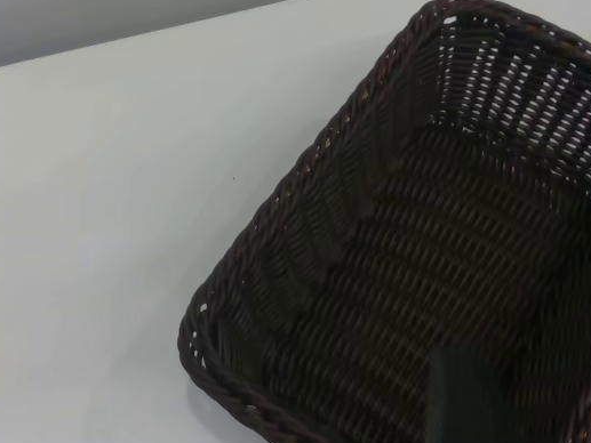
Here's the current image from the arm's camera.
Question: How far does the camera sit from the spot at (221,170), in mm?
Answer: around 568 mm

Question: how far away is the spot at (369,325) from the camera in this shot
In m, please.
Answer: around 0.468 m

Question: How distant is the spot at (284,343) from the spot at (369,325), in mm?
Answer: around 59 mm

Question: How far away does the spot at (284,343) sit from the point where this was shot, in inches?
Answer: around 18.2 in

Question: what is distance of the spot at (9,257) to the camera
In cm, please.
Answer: around 53.1 cm

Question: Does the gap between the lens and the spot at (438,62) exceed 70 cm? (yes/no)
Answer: no

